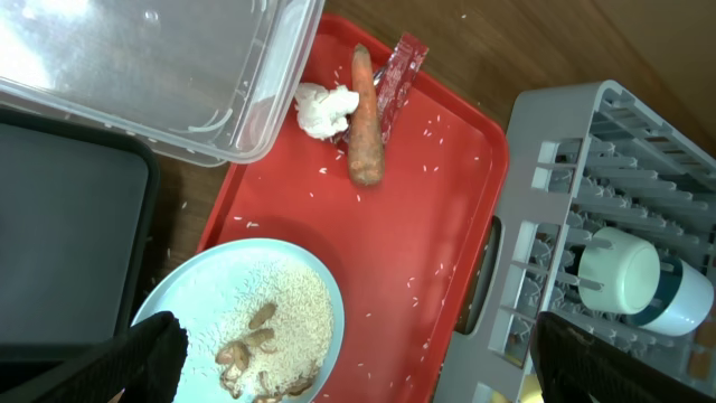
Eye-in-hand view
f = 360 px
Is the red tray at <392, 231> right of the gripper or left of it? Right
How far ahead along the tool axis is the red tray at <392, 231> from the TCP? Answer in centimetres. 26.8 centimetres
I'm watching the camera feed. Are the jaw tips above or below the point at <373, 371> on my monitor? Above
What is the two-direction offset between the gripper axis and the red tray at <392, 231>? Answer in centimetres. 3.6 centimetres to the right / 12.8 centimetres down
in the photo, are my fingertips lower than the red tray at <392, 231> Yes
